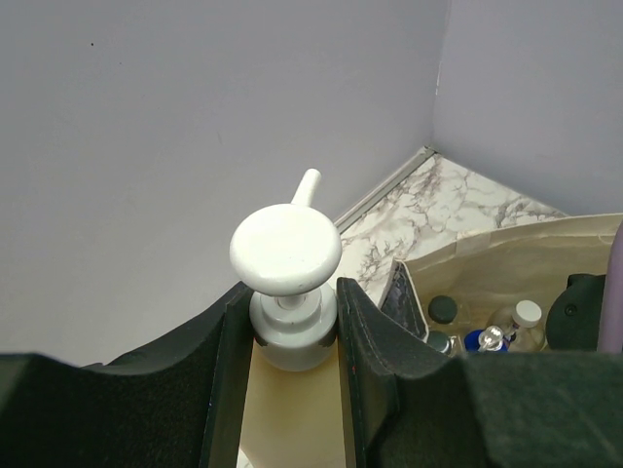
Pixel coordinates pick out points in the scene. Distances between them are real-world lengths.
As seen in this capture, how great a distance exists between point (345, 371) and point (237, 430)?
3.4cm

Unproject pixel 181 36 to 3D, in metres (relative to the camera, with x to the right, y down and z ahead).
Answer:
(-0.150, -0.227, 0.424)

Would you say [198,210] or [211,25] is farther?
[198,210]

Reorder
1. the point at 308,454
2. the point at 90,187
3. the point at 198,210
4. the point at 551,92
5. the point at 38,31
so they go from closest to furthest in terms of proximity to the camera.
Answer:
the point at 308,454, the point at 38,31, the point at 90,187, the point at 198,210, the point at 551,92

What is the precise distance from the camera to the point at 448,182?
87.5 centimetres

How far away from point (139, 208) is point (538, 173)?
0.79 meters

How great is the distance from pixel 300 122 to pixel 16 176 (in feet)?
1.28

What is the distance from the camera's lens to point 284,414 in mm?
141

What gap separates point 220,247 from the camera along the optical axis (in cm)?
64.0

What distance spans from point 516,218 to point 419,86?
1.140 feet

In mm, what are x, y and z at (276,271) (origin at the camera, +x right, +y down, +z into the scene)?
(-10, 8, 96)

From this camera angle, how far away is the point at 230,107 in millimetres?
516

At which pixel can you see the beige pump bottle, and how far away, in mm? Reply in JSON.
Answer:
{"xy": [286, 255], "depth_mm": 99}

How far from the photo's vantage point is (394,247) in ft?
2.56

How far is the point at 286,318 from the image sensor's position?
119 millimetres

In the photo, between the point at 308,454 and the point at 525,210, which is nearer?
the point at 308,454

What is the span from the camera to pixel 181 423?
0.06m

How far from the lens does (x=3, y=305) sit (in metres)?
0.43
